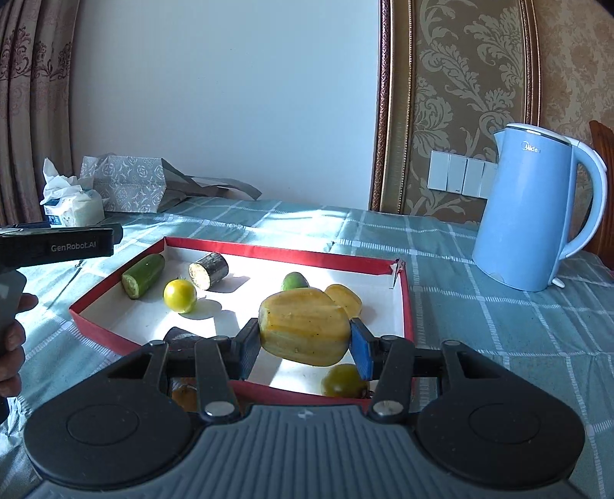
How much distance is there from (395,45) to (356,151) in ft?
0.929

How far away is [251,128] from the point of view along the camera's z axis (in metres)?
0.717

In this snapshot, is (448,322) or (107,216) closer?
(448,322)

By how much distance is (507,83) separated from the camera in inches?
17.72

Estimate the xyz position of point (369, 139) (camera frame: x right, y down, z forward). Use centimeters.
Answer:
(15.7, -28.0, 64.1)

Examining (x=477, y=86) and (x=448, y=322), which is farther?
(x=477, y=86)

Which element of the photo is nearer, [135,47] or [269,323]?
[269,323]

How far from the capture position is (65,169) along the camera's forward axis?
2.963 feet

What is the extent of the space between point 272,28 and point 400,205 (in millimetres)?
578

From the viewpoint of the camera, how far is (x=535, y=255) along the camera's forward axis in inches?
12.21

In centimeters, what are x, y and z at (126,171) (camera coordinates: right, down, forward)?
(-39.5, -18.7, 52.8)

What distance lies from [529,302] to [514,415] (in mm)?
371

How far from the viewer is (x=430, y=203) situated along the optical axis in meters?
0.624

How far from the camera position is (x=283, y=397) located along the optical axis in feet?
0.550

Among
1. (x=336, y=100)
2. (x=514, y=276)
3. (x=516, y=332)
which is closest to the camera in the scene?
(x=516, y=332)

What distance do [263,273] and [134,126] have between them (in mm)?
860

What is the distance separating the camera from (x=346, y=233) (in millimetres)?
481

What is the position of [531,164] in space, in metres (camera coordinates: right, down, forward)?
(0.309, -0.125, 0.284)

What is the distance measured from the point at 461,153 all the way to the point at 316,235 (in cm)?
40.4

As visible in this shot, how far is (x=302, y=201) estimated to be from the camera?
758 mm

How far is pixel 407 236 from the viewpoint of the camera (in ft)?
1.596

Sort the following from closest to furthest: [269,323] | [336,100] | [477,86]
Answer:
[269,323], [477,86], [336,100]

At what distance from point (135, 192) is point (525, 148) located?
0.716m
